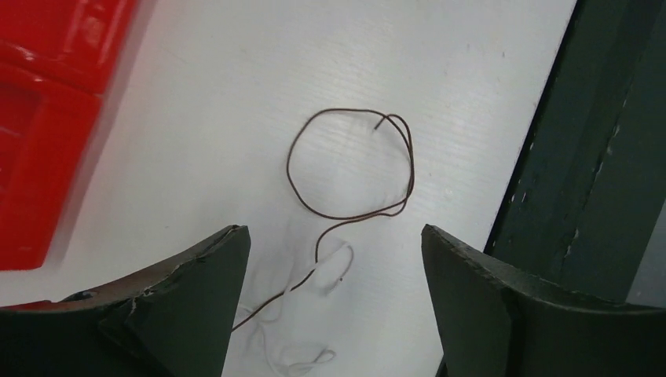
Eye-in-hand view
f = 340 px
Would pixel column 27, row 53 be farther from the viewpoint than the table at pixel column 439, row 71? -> No
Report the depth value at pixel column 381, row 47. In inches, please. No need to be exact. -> 10in
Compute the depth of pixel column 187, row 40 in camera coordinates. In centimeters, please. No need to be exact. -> 24cm
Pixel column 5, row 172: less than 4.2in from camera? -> No
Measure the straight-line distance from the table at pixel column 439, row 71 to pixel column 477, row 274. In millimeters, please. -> 208mm
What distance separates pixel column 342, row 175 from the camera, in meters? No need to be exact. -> 0.26m
